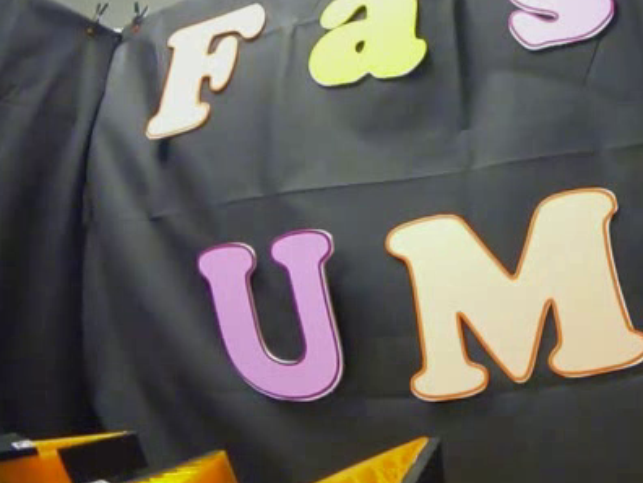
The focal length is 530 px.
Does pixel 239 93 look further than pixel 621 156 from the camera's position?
Yes

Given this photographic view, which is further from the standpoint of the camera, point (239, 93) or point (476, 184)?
point (239, 93)

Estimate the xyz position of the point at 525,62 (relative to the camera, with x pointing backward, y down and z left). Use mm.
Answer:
(-782, -347, -326)

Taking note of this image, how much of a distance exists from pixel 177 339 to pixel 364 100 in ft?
1.985

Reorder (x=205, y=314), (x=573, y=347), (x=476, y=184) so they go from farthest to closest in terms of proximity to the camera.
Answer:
(x=205, y=314)
(x=476, y=184)
(x=573, y=347)

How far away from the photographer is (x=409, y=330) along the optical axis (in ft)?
2.553

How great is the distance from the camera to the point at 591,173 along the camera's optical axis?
0.683 meters

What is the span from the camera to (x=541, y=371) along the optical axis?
67.6 centimetres

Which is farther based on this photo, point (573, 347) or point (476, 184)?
point (476, 184)

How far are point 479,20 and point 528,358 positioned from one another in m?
0.667

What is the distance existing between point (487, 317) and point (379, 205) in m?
0.263

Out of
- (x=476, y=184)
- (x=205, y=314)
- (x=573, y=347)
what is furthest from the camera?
(x=205, y=314)

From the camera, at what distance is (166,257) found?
100.1cm

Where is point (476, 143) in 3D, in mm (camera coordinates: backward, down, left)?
(-779, -175, -240)

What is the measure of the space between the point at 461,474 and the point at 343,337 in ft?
1.005

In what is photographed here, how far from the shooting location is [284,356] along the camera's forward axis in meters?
0.871

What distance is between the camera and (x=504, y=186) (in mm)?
739

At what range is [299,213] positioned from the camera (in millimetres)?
888

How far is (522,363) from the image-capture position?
2.250 feet

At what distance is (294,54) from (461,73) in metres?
0.354

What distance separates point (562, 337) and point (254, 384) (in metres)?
0.533

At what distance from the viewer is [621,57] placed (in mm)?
700

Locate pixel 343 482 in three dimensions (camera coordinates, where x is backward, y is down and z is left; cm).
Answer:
(-13.3, 7.4, 0.1)
